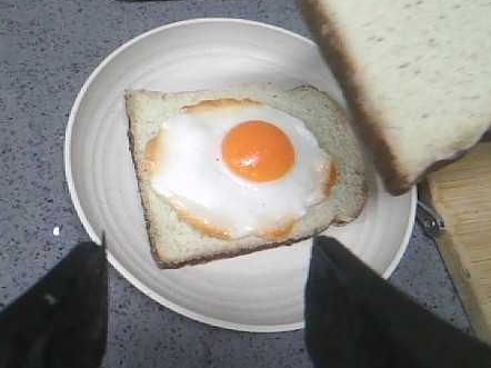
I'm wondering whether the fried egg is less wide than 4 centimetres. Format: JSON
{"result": false}

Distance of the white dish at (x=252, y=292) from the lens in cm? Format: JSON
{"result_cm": 28.5}

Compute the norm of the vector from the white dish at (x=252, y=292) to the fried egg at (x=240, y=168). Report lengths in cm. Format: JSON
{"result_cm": 6.6}

